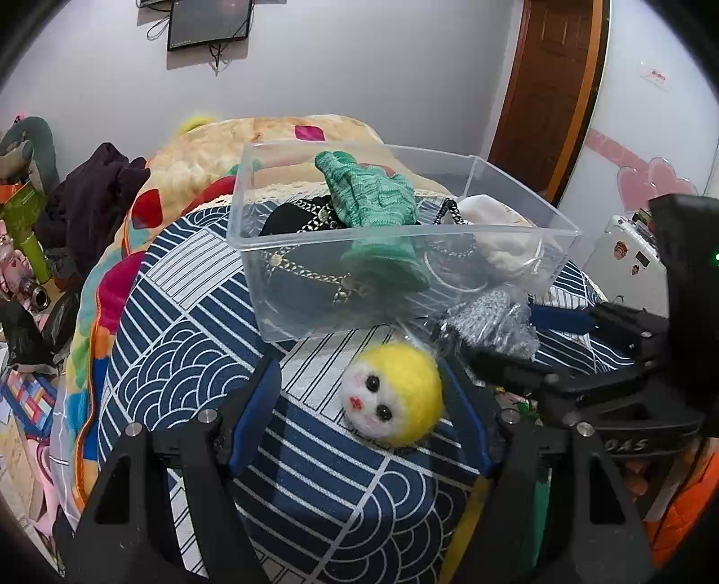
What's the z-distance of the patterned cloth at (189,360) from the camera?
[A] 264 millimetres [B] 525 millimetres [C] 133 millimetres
C
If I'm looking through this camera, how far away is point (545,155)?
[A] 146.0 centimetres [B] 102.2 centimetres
A
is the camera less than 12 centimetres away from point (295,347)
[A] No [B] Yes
A
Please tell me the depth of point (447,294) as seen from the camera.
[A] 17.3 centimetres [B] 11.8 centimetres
A
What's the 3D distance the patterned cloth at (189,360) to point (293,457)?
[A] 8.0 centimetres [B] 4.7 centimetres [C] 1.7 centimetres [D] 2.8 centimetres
A
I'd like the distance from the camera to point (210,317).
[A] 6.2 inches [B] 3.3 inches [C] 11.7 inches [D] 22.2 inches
A
